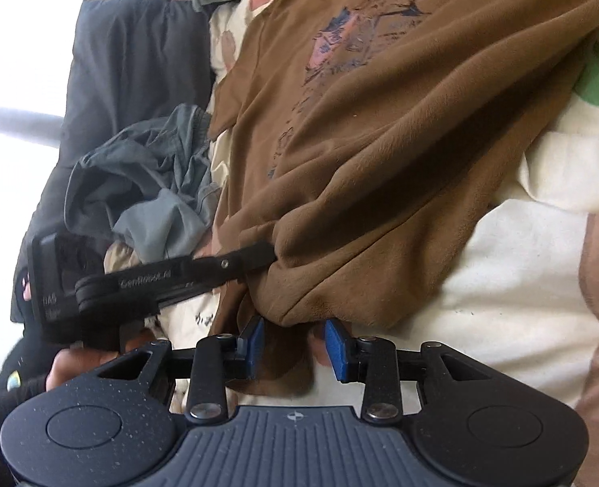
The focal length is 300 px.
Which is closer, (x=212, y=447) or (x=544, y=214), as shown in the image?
(x=212, y=447)

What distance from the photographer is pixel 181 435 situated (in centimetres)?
4.7

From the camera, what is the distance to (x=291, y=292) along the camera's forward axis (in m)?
0.186

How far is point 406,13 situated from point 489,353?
249 millimetres

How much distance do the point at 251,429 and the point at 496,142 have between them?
0.156 meters

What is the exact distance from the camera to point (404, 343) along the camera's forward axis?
0.532 feet

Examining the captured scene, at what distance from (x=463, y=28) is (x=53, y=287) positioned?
1.085ft

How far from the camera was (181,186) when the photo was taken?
54.2 cm

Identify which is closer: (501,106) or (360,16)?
(501,106)

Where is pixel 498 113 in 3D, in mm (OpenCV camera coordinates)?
(101, -67, 118)

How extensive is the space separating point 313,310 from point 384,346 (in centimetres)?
9.0

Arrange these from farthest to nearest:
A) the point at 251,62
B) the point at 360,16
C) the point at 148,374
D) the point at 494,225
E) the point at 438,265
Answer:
the point at 251,62, the point at 360,16, the point at 438,265, the point at 494,225, the point at 148,374

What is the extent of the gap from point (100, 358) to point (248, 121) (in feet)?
1.075

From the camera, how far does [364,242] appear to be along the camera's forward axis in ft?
0.538

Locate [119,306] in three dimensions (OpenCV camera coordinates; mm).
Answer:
(-125, 43, 179)

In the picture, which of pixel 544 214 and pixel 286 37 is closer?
pixel 544 214

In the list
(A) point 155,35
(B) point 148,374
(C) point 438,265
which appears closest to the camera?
(B) point 148,374

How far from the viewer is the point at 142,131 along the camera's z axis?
1.884 ft

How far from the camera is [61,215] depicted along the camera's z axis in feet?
2.090

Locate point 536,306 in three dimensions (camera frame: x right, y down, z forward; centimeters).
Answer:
(10.5, 2.7, 10.0)

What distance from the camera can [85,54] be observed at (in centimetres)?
52.3

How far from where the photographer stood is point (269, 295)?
206mm

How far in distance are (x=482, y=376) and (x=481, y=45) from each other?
0.545 feet
